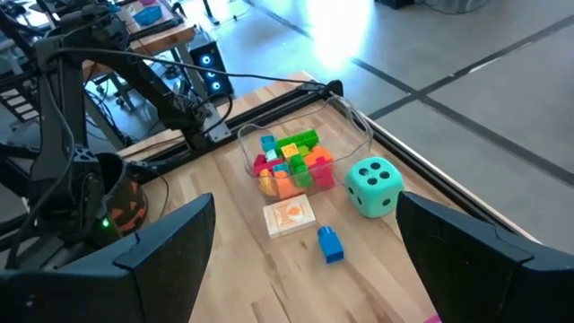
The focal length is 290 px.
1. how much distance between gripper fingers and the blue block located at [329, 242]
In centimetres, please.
Straight-line range from the fingertips to the blue block located at [329, 242]: 40.9 centimeters.
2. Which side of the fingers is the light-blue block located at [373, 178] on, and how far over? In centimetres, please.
To be in line with the light-blue block located at [373, 178], the fingertips should slide 14.2 centimeters right.
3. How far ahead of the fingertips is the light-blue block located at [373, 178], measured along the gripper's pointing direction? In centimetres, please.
Looking down the gripper's axis, the fingertips are behind the light-blue block located at [373, 178] by 37.1 centimeters.
